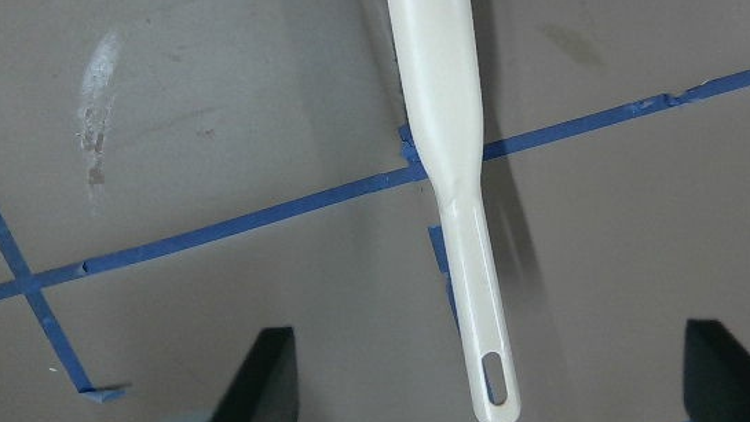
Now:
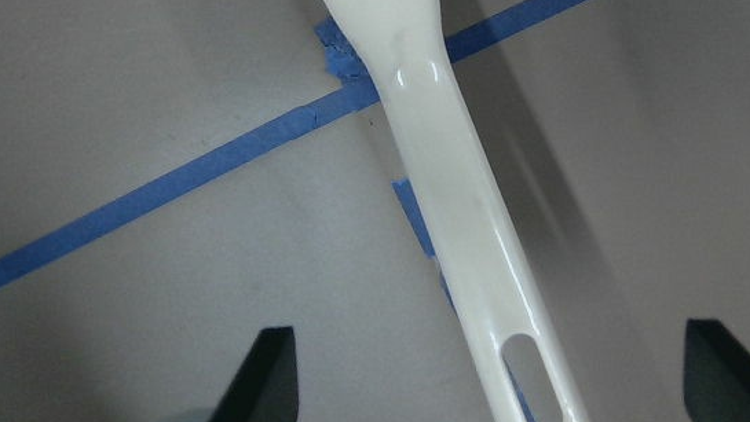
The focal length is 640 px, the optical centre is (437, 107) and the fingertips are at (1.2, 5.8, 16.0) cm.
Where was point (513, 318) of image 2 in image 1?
[491, 343]
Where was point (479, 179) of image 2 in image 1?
[487, 267]
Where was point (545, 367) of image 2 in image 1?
[503, 372]
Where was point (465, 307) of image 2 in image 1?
[466, 330]
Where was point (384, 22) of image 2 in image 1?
[450, 170]
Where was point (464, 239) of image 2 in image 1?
[474, 298]
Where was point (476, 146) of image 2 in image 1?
[488, 249]
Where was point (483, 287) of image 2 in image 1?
[478, 324]
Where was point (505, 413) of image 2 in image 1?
[478, 391]
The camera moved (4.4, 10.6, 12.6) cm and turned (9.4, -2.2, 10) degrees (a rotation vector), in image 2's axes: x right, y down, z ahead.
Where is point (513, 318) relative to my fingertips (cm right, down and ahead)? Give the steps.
In image 1: (491, 343)
Lens distortion: small
With the camera's turn undone = (491, 343) rotated by (-9.4, 2.2, -10) degrees = (574, 456)
Disparity in y = 456 - 318 = 138 px
Pixels from centre = 456 - 107 = 349 px
Depth = (focal length * move down - pixels from centre * move ahead) / disparity = (640 * 10.6 - 349 * 12.6) / 138 = (6784 - 4397.4) / 138 = 2386.6 / 138 = 17.3 cm
Right of the camera = (x - centre x) * depth / focal length = (513 - 437) * 17.3 / 640 = 2.1 cm
Down from the camera = (y - centre y) * depth / focal length = (318 - 107) * 17.3 / 640 = 5.7 cm
From the fingertips = (right, down, depth) - fingertips = (2.1, 5.7, 17.3) - (1.2, 5.8, 16.0) = (0.9, -0.1, 1.3) cm
If I closed now, would that point be between the fingertips? maybe
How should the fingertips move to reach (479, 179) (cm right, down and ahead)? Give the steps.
In image 1: (487, 267)
Lens distortion: small
With the camera's turn undone = (487, 267) rotated by (-9.4, 2.2, -10) degrees = (553, 371)
Disparity in y = 371 - 179 = 192 px
Pixels from centre = 371 - 107 = 264 px
Depth = (focal length * move down - pixels from centre * move ahead) / disparity = (640 * 10.6 - 264 * 12.6) / 192 = (6784 - 3326.4) / 192 = 3457.6 / 192 = 18.0 cm
Right of the camera = (x - centre x) * depth / focal length = (479 - 437) * 18.0 / 640 = 1.2 cm
Down from the camera = (y - centre y) * depth / focal length = (179 - 107) * 18.0 / 640 = 2.0 cm
From the fingertips = (right, down, depth) - fingertips = (1.2, 2.0, 18.0) - (1.2, 5.8, 16.0) = (0.0, -3.8, 2.0) cm
If I closed now, would that point be between the fingertips? no
